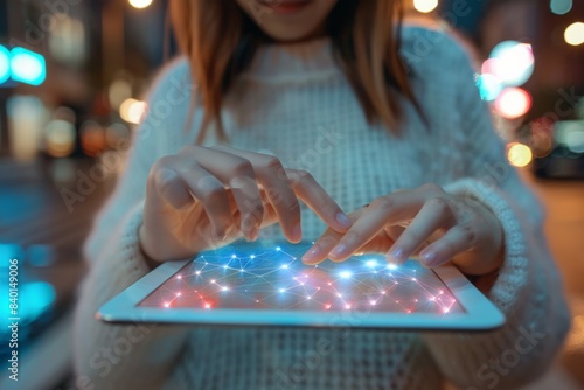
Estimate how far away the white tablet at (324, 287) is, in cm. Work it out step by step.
Opposite edges: (104, 304), (504, 315)
Actual span ≈ 17.3 cm
Apparent span = √((504 − 104)² + (315 − 304)²) = 400 px
Focal length ≈ 560 px
Distance = focal length × actual span ÷ apparent span = 560 × 17.3 ÷ 400 = 24.2 cm
